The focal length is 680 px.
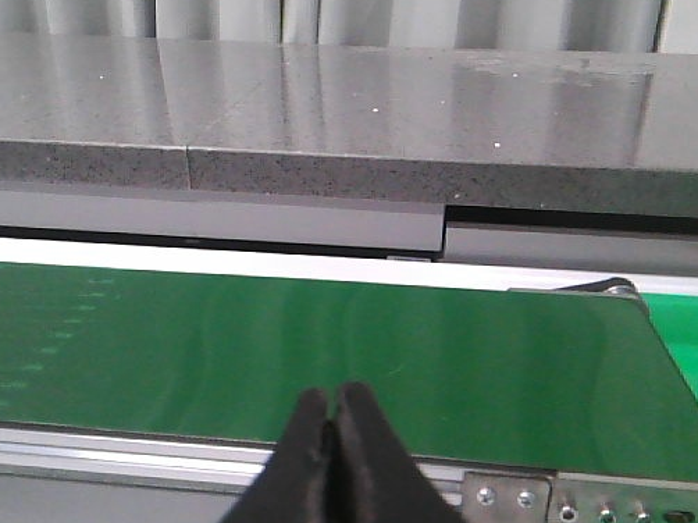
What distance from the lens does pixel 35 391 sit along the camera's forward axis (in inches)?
12.34

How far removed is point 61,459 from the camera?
29.5 cm

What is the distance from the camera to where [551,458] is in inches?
11.10

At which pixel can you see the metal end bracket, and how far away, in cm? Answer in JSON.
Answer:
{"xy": [640, 508], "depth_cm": 27.1}

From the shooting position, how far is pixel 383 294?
40.3 cm

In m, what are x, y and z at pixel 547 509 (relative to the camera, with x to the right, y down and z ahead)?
(0.079, 0.099, 0.278)

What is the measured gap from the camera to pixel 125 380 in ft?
1.057

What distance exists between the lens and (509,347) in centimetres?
35.6

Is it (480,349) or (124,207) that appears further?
(124,207)

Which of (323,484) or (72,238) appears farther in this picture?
(72,238)

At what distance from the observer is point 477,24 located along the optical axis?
3.694 ft

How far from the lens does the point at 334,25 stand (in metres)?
1.119

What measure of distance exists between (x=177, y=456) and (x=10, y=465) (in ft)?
0.246

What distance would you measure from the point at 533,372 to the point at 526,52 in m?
0.851

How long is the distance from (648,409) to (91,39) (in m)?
1.027

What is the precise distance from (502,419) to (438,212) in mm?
306

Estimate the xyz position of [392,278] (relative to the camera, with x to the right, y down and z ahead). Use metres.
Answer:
(0.037, 0.014, 0.573)

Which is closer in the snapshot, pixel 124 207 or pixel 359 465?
pixel 359 465
